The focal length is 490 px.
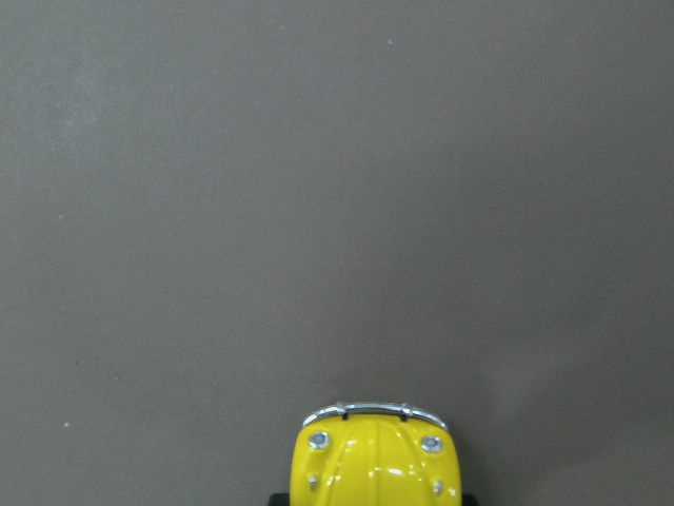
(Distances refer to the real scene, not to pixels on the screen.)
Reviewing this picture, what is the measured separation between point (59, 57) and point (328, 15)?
0.10m

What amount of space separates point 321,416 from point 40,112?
14.7cm

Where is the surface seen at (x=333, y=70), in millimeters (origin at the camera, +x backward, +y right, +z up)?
(-169, -1, 64)

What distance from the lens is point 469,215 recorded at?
0.532ft

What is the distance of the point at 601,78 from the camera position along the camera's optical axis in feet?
0.53

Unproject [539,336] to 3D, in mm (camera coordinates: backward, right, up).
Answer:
(-158, 66, -26)

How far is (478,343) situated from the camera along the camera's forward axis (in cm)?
16.0

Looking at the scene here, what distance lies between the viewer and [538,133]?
16.2 cm

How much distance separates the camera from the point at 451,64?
0.543 ft

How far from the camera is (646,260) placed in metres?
0.16

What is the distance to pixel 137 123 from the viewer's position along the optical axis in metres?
0.17

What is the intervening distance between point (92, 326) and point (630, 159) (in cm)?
19.0

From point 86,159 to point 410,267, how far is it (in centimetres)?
12.1

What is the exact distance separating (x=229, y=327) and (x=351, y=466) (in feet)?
0.21

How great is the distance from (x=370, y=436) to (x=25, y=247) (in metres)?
0.14

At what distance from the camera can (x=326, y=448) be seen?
134mm

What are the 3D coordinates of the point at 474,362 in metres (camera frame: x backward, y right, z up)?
(-0.159, 0.045, -0.035)

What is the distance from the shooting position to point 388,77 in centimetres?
16.7
